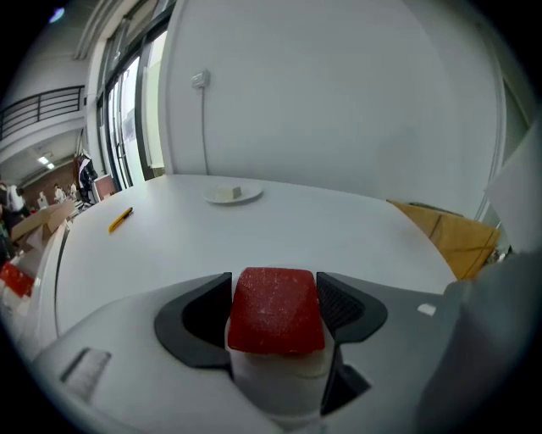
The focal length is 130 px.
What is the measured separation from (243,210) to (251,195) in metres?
0.061

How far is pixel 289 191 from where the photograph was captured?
353 millimetres

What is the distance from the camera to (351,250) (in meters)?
0.162

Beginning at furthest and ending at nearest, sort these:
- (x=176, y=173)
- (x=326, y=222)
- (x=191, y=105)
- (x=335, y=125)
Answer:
(x=176, y=173), (x=191, y=105), (x=335, y=125), (x=326, y=222)

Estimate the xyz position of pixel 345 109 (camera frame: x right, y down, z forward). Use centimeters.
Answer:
(27.1, -38.8, 36.3)

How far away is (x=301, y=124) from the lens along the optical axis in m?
0.435

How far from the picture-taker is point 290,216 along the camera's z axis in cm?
23.8

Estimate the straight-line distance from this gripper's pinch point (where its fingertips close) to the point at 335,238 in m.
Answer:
0.117

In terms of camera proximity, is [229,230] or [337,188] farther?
[337,188]

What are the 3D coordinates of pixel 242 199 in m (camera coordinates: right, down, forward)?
(-0.067, -0.030, 0.277)

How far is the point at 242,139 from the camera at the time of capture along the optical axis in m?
0.520

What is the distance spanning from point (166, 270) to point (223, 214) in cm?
14.1

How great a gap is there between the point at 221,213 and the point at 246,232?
8.4 centimetres

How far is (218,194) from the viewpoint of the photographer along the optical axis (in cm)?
30.3

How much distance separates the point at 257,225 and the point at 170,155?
0.831 meters

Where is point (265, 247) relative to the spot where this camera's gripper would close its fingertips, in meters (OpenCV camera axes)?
(-0.018, -0.008, 0.059)

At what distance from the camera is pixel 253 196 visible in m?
0.296

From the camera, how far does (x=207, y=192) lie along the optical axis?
315mm

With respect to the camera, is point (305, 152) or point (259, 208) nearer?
point (259, 208)

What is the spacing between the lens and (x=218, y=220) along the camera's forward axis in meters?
0.220

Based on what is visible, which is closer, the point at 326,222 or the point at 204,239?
the point at 204,239

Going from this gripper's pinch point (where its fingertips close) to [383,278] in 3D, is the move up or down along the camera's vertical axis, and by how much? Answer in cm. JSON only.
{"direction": "down", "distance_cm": 2.7}

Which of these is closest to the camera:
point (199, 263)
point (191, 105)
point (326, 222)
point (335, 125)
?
point (199, 263)

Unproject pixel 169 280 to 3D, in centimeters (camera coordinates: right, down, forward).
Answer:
(-11.6, 7.7, 11.1)

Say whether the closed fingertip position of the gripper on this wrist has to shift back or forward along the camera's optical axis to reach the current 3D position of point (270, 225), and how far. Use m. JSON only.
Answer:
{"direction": "forward", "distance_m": 0.102}

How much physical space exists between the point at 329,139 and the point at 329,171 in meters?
0.129

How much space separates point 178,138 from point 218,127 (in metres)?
0.302
